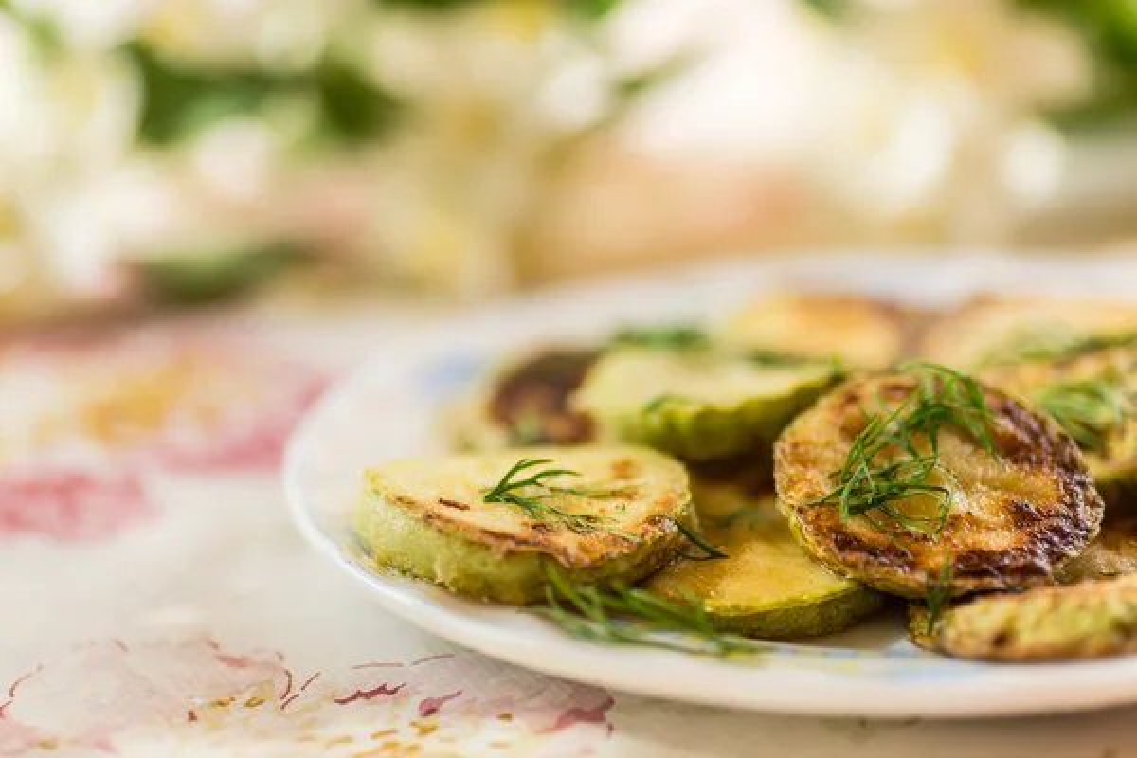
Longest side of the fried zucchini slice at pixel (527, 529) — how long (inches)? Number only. 1.9
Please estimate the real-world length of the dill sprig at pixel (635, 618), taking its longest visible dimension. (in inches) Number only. 1.3
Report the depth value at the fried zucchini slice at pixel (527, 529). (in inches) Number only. 11.4
